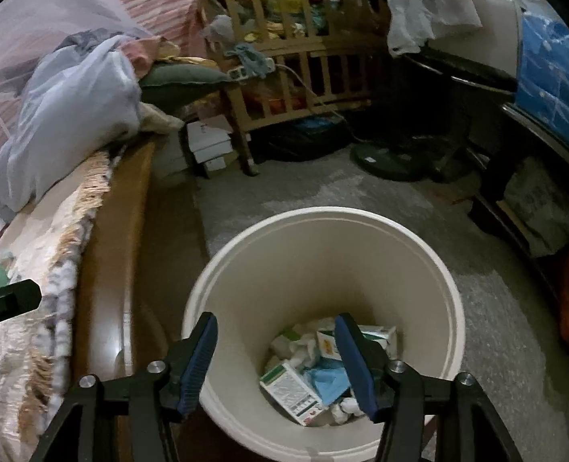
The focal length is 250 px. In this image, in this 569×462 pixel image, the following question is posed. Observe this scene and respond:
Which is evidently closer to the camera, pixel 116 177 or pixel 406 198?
pixel 116 177

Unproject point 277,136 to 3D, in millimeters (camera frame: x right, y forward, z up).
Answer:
(-28, 1004, 404)

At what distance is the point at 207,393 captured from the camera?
6.56 inches

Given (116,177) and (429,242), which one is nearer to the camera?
(116,177)

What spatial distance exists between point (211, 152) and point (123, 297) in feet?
3.200

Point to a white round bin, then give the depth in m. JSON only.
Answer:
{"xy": [423, 276], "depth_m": 0.241}

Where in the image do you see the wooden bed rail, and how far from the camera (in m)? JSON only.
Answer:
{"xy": [105, 300], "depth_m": 0.144}

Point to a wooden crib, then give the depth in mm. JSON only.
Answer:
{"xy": [290, 70], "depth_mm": 802}

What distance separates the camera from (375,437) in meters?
0.133

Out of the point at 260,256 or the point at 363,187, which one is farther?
the point at 363,187

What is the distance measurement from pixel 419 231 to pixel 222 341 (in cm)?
69.5

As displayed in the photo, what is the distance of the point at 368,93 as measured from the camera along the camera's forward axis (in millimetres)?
951

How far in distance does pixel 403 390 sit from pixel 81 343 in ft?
0.621

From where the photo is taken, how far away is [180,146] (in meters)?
0.974

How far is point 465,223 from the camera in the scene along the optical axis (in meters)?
0.703

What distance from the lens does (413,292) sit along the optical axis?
0.861 feet

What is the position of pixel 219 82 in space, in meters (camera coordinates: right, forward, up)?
(-0.127, 0.429, 0.307)

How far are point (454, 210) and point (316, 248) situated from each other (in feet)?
2.413

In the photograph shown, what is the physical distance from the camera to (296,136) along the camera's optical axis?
0.988m

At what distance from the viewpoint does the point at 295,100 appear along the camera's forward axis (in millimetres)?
917
